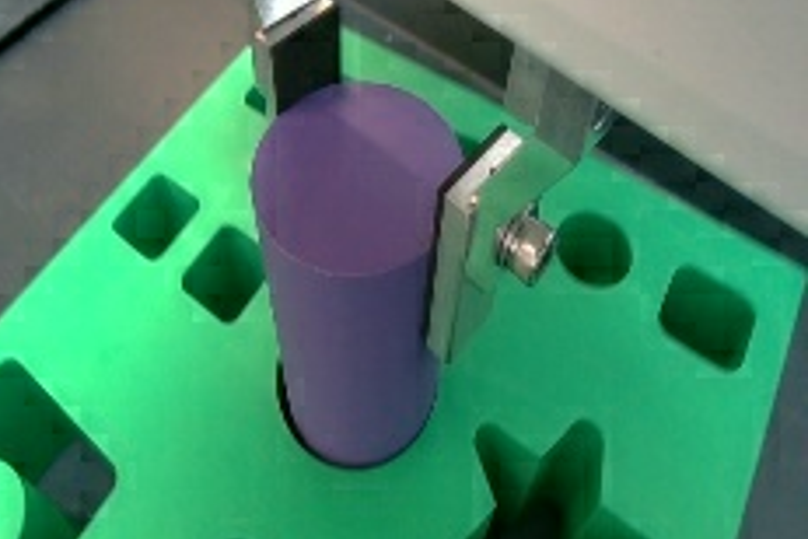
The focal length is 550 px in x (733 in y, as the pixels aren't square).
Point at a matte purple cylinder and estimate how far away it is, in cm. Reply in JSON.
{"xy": [348, 183], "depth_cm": 12.4}
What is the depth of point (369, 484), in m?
0.163
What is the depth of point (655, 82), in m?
0.067
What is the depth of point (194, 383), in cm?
18.1
